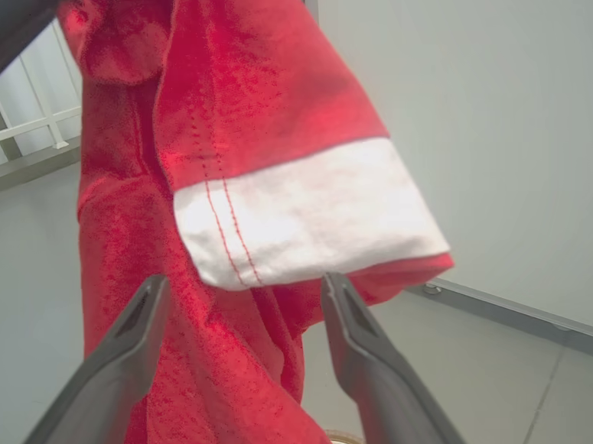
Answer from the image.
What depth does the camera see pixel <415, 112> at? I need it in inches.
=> 27.5 in
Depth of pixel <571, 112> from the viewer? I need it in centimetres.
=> 57.5 cm
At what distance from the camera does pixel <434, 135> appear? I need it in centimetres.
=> 69.6 cm
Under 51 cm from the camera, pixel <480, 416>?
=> no
